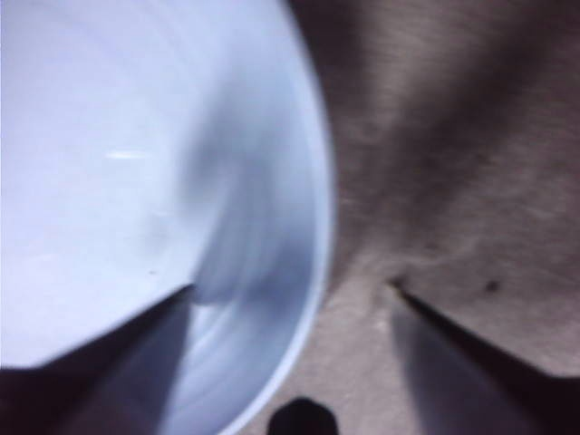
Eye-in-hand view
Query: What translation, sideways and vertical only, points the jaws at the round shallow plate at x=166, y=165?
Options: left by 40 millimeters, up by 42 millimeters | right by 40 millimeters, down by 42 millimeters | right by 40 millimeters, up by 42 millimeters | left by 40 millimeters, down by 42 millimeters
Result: left by 40 millimeters, up by 42 millimeters
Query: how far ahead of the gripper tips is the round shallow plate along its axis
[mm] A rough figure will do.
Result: 6 millimeters.
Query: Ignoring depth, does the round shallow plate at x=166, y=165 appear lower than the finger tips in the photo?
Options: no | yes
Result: no
